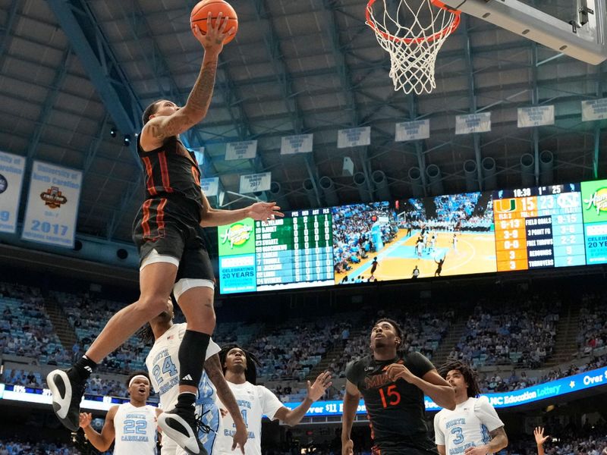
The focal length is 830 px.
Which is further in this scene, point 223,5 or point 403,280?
point 403,280

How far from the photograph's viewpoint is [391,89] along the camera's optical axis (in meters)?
27.7

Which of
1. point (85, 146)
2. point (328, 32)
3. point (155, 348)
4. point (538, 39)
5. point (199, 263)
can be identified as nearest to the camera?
point (199, 263)

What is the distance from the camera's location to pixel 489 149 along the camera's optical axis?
100.0 ft

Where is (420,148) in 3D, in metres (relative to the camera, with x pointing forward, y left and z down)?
(29.47, -4.18, -2.83)

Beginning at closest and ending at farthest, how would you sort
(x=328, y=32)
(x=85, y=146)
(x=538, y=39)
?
(x=538, y=39) < (x=328, y=32) < (x=85, y=146)

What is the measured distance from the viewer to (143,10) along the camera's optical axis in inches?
1018

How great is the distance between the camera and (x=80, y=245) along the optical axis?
116 feet

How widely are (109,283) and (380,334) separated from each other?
110 feet

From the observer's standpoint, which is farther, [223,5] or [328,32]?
[328,32]

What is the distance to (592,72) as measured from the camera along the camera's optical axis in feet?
86.9

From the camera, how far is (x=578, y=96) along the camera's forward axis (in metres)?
27.5

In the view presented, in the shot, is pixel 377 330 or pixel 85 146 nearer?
pixel 377 330

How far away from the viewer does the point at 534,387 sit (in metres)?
27.0

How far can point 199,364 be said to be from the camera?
5.10 metres

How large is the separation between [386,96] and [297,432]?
48.2 feet

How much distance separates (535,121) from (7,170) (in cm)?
1777

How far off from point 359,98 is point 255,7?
203 inches

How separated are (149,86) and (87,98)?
250 centimetres

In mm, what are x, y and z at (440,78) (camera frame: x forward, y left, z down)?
(27000, -4473, -4869)

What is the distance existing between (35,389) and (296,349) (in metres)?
10.6

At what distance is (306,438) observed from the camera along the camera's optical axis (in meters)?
33.9

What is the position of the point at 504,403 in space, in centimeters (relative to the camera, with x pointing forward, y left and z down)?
(2748, -670, 586)
